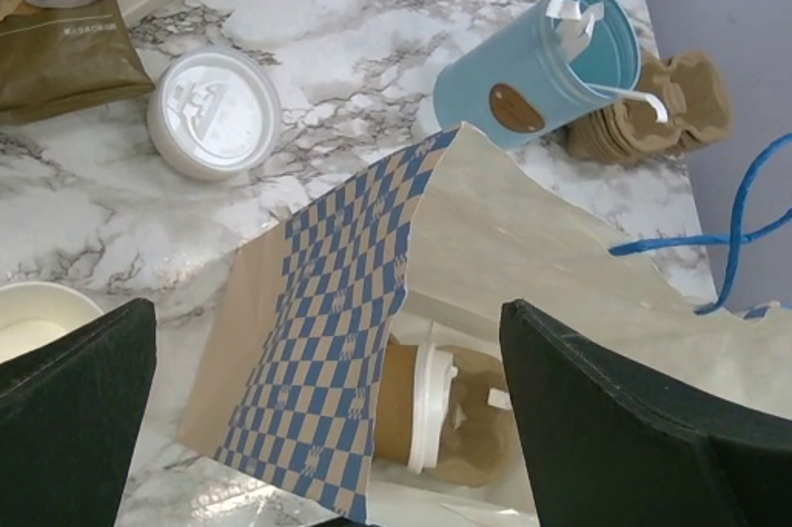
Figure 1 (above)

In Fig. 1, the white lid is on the left.
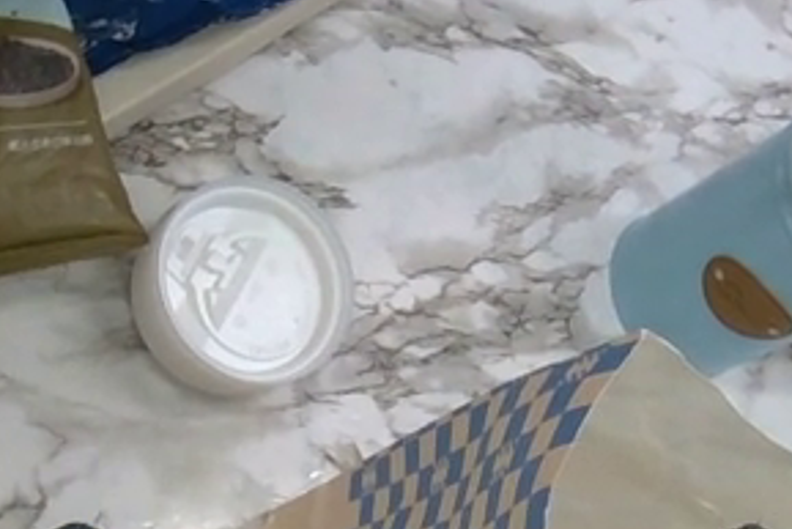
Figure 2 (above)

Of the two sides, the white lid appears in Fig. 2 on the left.
